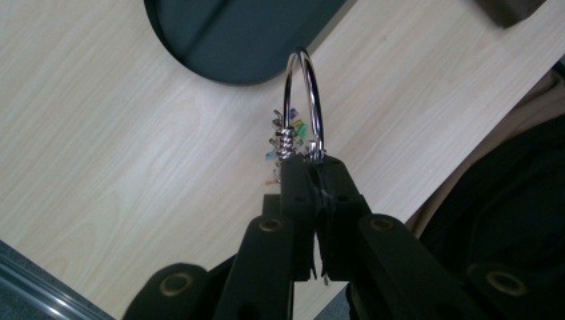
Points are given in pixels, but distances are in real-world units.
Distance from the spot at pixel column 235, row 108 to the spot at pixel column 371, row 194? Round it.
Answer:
Roughly 0.17 metres in a straight line.
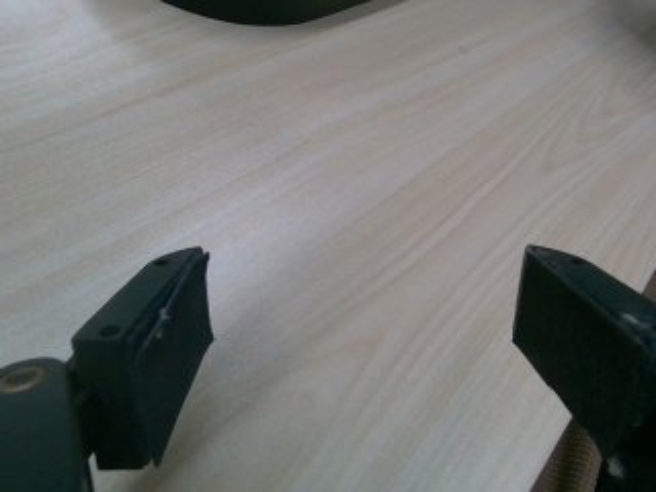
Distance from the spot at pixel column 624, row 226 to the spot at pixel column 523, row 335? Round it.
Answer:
Roughly 0.17 metres in a straight line.
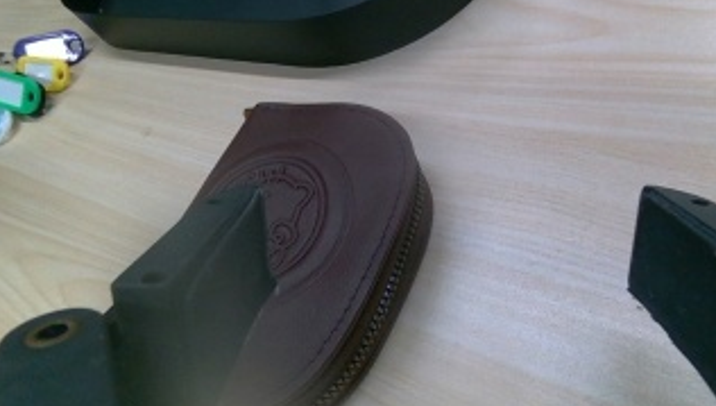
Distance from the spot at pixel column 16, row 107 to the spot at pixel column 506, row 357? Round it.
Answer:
Roughly 0.31 metres in a straight line.
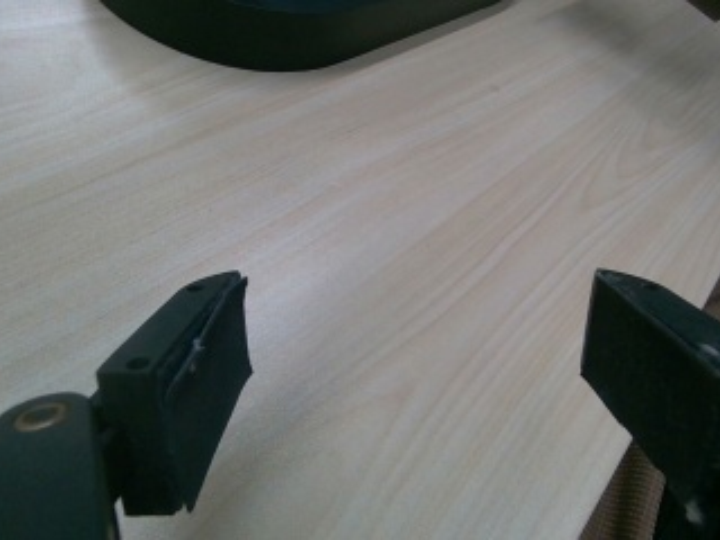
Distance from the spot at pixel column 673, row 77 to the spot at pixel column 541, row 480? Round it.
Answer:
Roughly 0.32 metres in a straight line.
